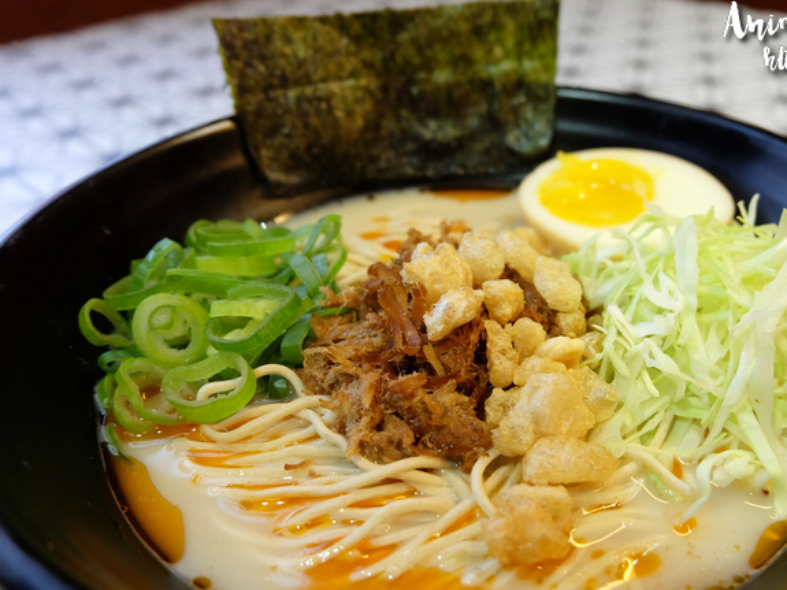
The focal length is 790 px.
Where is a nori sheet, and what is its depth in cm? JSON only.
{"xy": [394, 91], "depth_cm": 24.2}
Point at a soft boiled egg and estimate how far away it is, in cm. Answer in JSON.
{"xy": [615, 192], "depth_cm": 22.2}
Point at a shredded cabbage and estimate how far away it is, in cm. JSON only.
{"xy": [727, 348], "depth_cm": 16.1}
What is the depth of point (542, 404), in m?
0.147
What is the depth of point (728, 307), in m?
0.163
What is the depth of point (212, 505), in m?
0.154
